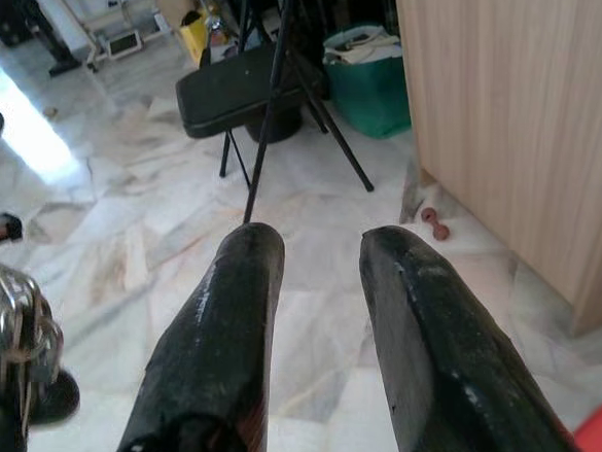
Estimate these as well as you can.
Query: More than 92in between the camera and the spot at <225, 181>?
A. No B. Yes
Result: A. No
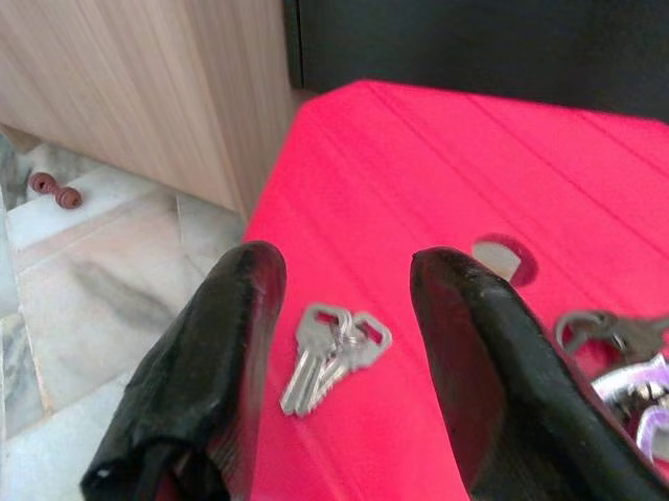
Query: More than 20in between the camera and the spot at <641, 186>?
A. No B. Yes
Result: A. No
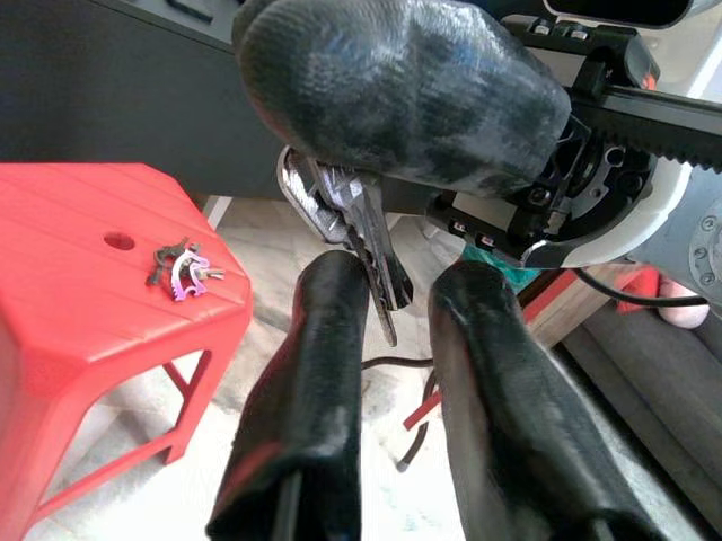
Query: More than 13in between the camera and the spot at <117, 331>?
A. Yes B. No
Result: A. Yes
